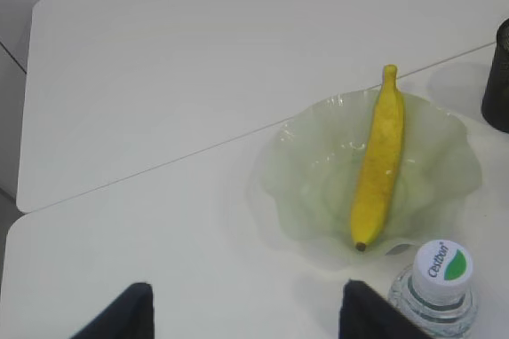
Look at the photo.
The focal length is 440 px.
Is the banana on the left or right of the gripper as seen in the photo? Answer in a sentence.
The lateral correction needed for the banana is to the right.
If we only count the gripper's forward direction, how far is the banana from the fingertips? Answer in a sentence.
In the gripper's forward direction, the gap from the tips to the banana measures 0.362 m.
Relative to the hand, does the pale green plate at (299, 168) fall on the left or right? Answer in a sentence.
From the hand's current position, the pale green plate is to the right.
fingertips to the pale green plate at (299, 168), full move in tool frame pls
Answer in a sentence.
Shift 0.069 m to the right, 0.079 m down and 0.396 m forward.
